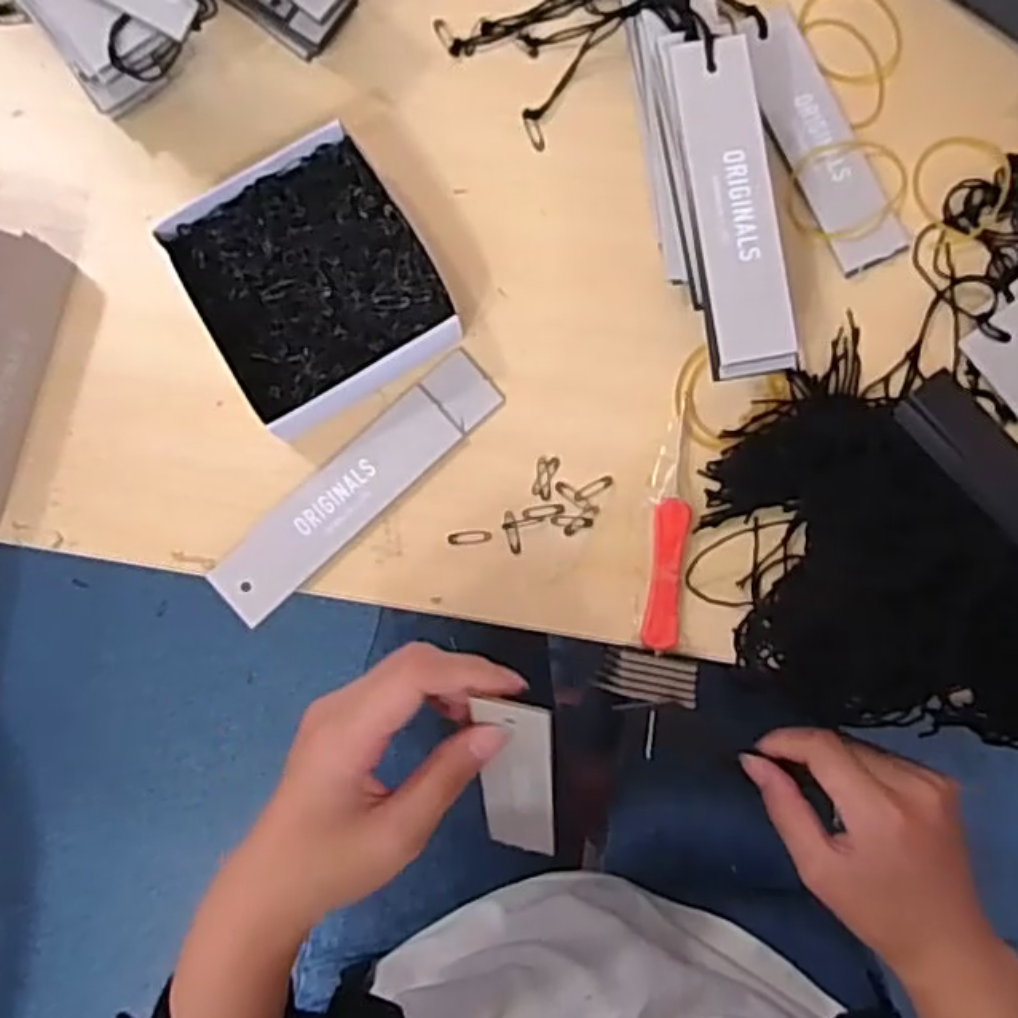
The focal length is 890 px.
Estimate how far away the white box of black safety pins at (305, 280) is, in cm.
39.5
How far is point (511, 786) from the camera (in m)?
0.384
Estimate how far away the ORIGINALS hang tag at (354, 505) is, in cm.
39.9
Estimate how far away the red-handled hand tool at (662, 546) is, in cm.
39.2
